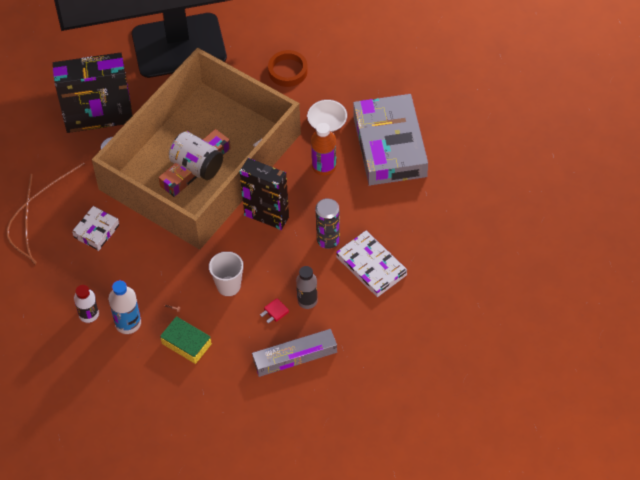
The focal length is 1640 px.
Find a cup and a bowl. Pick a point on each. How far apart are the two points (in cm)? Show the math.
Cup: pixel (227, 272), depth ≈ 371.4 cm
Bowl: pixel (327, 114), depth ≈ 397.1 cm
Gap in the image plane ≈ 44.0 cm
Depth gap = 397.1 - 371.4 = 25.7 cm
Total distance = sqrt(gap in the image plane^2 + depth gap^2) = sqrt(44.0^2 + 25.7^2) = 51.0 cm
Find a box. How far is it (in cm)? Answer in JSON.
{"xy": [371, 263], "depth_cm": 371.3}
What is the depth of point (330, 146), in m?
3.793
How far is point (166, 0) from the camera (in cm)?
394.8
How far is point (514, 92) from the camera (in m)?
4.001
